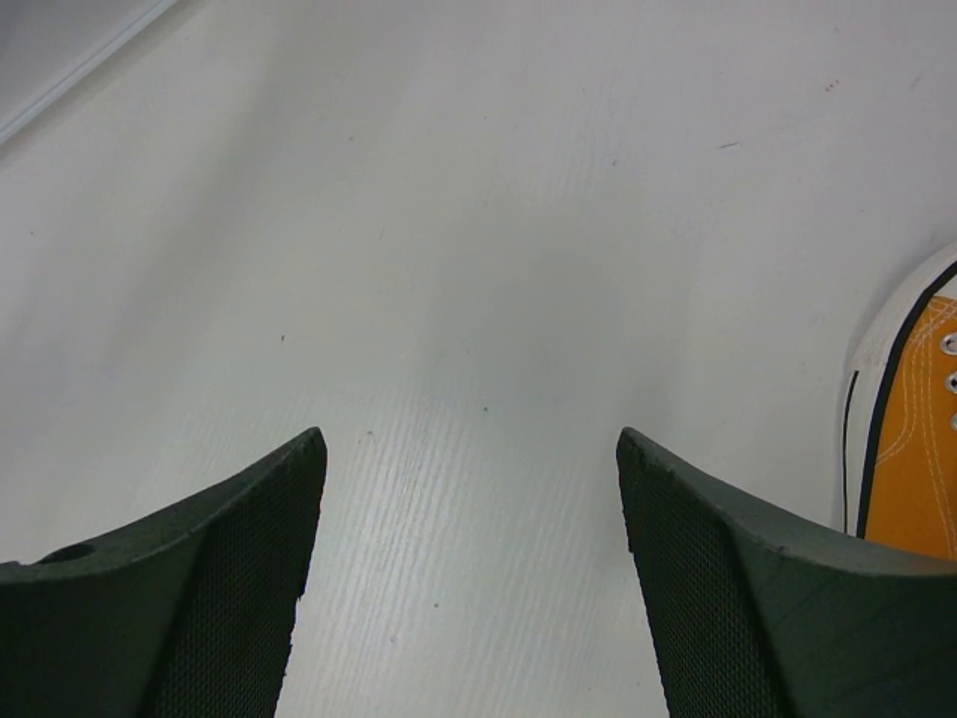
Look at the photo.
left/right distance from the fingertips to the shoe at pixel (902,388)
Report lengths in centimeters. 18.8 to the right
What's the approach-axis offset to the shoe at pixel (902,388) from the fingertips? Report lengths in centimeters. 7.2
